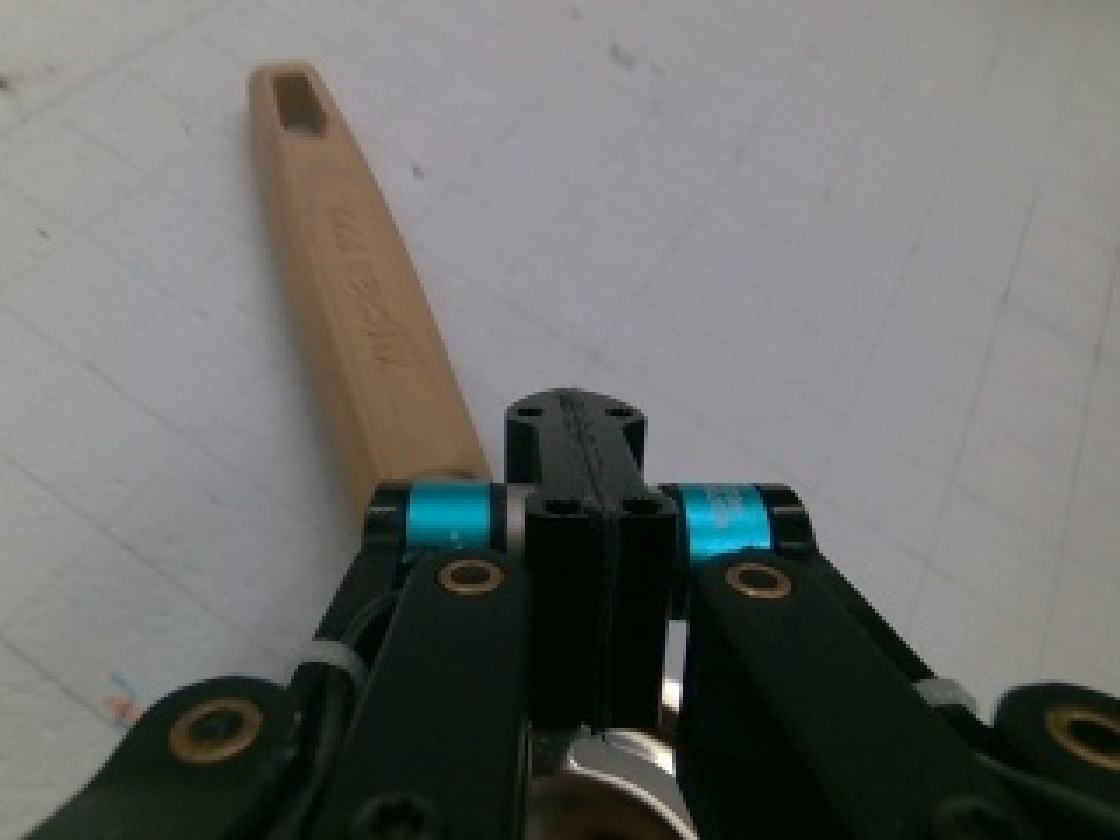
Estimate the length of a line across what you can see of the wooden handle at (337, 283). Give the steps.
Real size ≈ 2.3 cm
Edges: (287, 298), (408, 262)
Size in the image = √((408 - 287)² + (298 - 262)²) = 126 px
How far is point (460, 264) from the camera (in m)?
0.153
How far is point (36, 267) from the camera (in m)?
0.135
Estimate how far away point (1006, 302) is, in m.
0.177
